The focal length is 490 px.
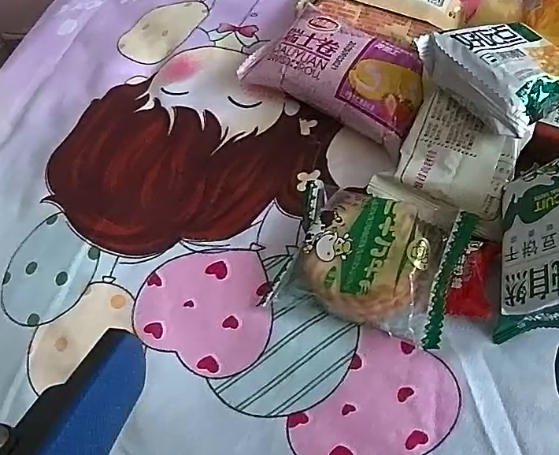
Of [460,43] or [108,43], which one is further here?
[108,43]

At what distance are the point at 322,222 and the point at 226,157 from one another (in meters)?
0.073

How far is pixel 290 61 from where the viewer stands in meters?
0.240

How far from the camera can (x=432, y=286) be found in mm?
182

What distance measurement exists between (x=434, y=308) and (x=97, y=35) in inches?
11.69

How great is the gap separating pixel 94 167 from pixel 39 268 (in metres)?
0.064

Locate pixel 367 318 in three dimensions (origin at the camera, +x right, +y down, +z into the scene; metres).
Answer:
(0.034, 0.036, 0.186)

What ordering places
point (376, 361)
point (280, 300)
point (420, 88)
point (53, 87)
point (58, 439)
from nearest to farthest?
point (58, 439), point (376, 361), point (280, 300), point (420, 88), point (53, 87)

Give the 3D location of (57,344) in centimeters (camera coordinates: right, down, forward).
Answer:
(-10.4, 5.4, 20.2)

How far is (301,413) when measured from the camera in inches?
7.03

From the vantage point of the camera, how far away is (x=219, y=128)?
259 mm

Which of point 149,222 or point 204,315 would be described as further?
point 149,222

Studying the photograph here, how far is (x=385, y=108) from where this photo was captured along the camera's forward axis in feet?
0.735

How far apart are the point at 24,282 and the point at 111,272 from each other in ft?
0.167

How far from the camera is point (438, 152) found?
0.676ft

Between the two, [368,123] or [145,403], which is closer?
[145,403]

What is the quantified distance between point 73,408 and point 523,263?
16.1 centimetres

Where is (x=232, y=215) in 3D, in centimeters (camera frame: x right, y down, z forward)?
(-2.2, -0.5, 22.9)

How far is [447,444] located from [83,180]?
0.714ft

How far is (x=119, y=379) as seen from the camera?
4.09 inches

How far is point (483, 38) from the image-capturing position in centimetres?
19.5

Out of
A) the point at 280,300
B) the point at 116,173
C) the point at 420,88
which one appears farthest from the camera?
the point at 116,173

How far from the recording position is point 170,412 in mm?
185
